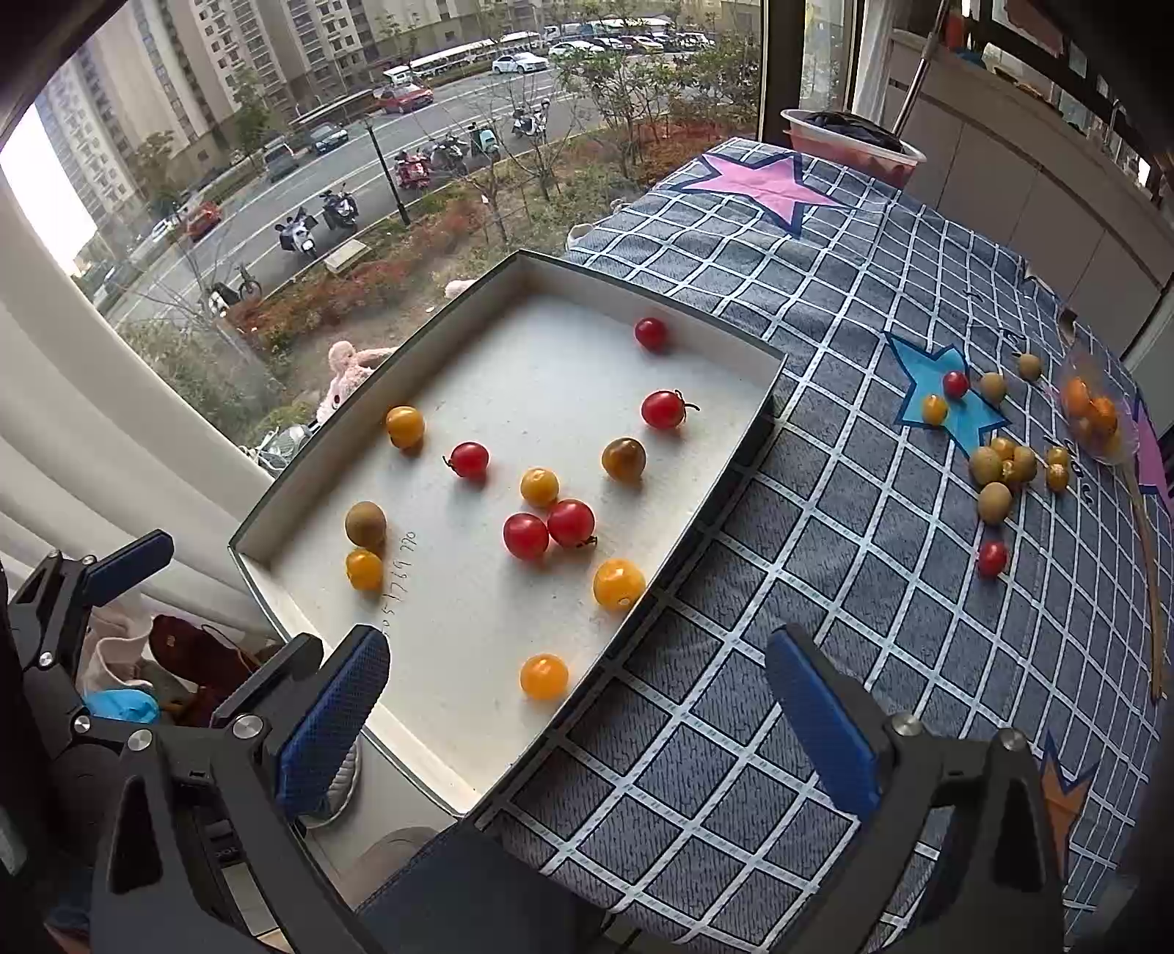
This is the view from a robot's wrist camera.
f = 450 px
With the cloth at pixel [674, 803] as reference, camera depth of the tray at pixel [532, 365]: farther.
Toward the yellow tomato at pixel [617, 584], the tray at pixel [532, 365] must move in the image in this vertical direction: down.
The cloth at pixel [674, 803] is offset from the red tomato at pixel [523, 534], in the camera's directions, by 7 cm right, 12 cm down and 4 cm back.
